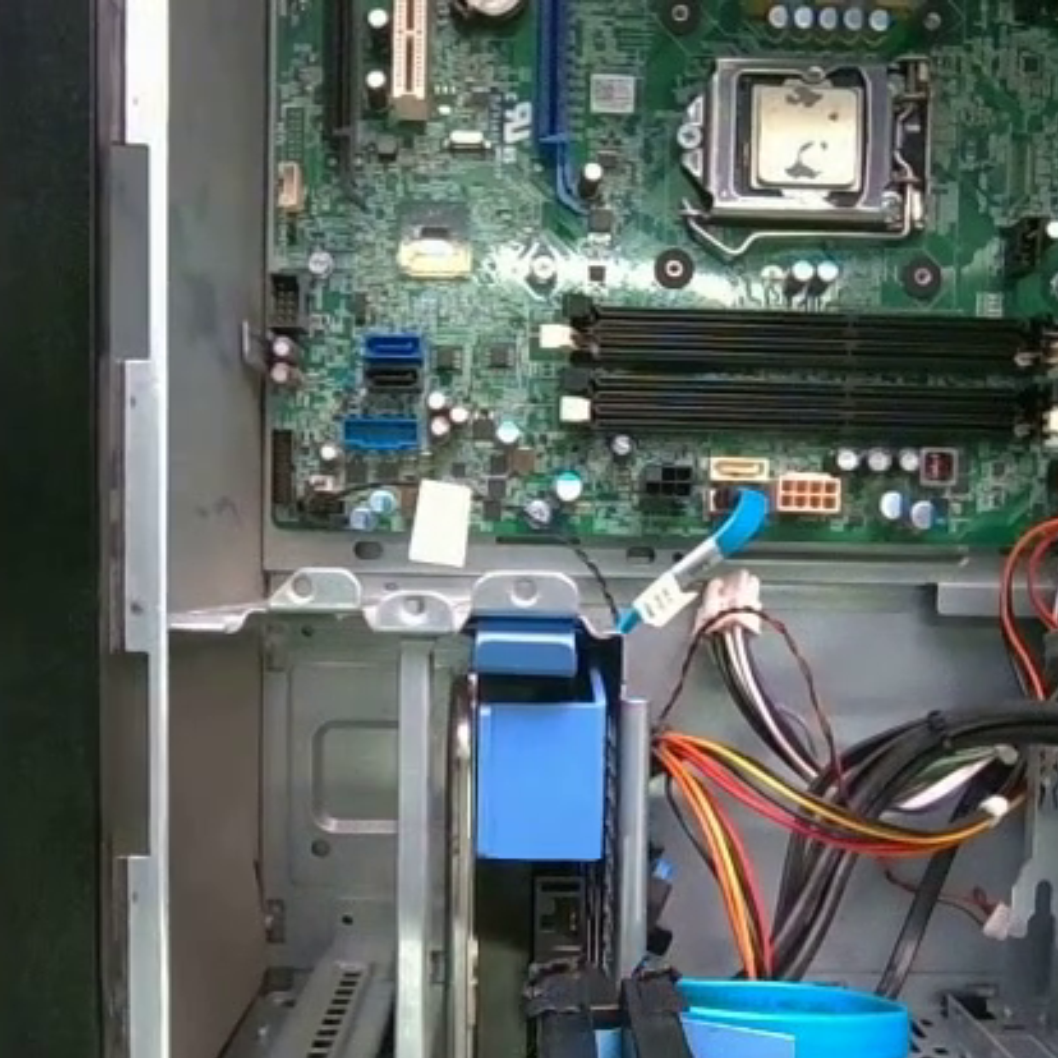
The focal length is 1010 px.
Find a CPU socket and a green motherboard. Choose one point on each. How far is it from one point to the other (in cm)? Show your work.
CPU socket: at (798, 146), depth: about 29.7 cm
Green motherboard: at (622, 261), depth: about 30.4 cm
Offset across the image: about 6.1 cm
Depth offset = 30.4 - 29.7 = 0.7 cm
Distance = sqrt(offset across the image^2 + depth offset^2) = sqrt(6.1^2 + 0.7^2) = 6.1 cm
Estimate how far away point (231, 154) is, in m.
0.27
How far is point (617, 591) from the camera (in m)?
0.32
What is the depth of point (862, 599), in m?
0.32
